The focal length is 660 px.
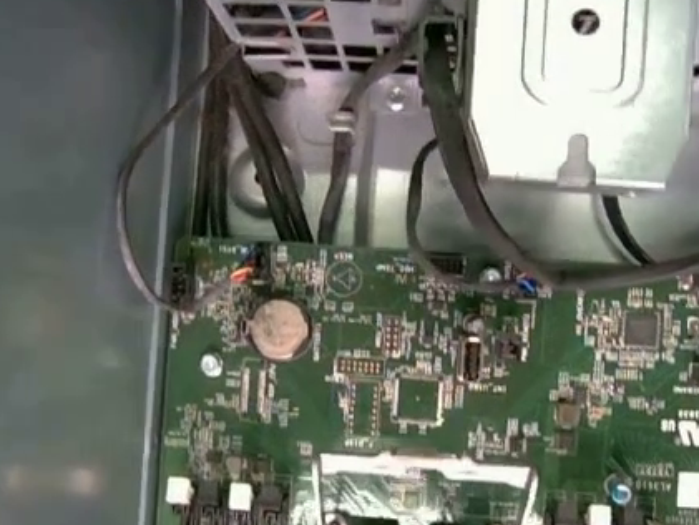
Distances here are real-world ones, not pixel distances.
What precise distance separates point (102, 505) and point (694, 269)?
0.20 metres

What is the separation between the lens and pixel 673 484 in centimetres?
21.2

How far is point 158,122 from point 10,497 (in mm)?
114

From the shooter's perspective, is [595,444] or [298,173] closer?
[595,444]

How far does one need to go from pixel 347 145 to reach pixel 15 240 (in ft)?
0.42

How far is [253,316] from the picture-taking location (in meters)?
0.23

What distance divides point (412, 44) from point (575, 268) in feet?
0.30

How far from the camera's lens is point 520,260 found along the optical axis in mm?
182

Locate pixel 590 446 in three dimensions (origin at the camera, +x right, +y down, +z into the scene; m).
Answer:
(0.082, 0.062, 0.215)

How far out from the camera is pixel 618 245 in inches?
9.15

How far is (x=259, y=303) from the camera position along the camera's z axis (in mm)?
226

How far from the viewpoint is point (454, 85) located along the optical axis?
0.521 ft

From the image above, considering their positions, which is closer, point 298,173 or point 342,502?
point 342,502

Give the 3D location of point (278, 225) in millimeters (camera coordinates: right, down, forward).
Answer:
(-26, -13, 241)

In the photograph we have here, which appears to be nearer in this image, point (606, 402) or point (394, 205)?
point (606, 402)

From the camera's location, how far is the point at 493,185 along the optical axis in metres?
0.15

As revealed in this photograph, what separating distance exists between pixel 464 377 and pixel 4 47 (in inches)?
5.96

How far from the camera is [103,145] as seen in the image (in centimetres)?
18.6

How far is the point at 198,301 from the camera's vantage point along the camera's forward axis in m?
0.22

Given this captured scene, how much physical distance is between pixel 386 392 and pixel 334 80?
0.12 metres

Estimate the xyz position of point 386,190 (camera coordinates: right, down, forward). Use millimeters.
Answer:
(14, -26, 243)
